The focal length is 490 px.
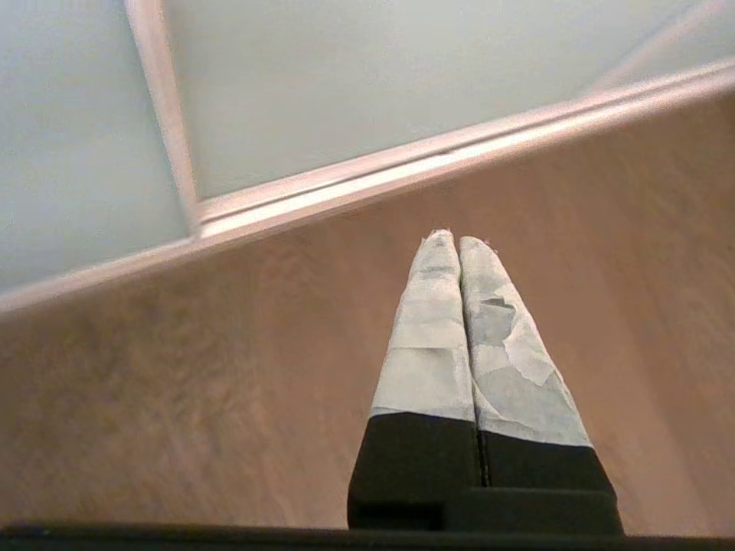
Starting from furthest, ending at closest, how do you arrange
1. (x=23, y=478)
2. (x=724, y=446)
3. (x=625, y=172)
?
(x=625, y=172)
(x=724, y=446)
(x=23, y=478)

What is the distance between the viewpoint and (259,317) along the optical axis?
75.2 centimetres

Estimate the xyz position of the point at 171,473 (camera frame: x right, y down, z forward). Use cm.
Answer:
(-26.8, 27.3, 69.9)

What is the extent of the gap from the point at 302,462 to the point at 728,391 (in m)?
0.795

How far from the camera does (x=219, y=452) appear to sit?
71.3cm

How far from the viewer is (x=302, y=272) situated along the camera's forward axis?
0.750 m

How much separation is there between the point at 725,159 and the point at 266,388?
119.3 centimetres

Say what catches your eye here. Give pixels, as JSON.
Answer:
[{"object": "sliding wardrobe door", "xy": [376, 83]}]

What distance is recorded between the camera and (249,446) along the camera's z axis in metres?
0.722

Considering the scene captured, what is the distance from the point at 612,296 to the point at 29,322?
38.31 inches

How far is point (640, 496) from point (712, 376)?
26.7 cm

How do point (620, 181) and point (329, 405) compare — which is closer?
point (329, 405)

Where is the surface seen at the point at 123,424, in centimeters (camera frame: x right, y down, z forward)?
(-33.1, 20.3, 69.7)

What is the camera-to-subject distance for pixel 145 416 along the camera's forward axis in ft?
2.310

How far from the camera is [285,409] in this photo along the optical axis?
74.3 centimetres

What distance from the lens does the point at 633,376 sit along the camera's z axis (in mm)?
921

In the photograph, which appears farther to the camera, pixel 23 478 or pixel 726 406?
pixel 726 406

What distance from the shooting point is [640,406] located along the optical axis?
90.8 cm
